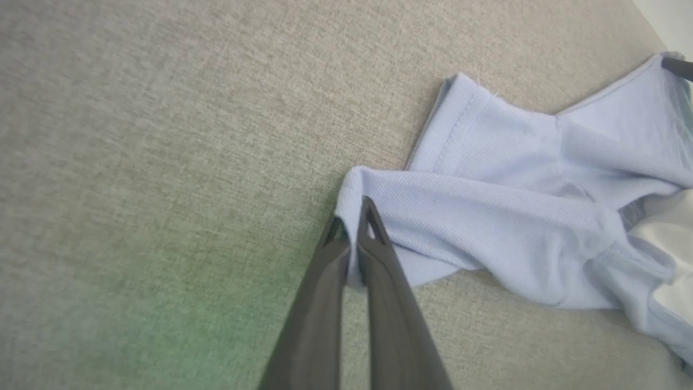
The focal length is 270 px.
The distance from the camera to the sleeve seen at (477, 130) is 4.9 in.
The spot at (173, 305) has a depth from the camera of 3.4 in.
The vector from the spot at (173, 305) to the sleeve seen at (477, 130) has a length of 5.5 in.
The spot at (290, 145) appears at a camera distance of 3.8 in.
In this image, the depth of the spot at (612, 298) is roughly 6.1 in.
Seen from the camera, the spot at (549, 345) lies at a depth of 5.9 in.
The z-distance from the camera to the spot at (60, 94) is 2.9 in.
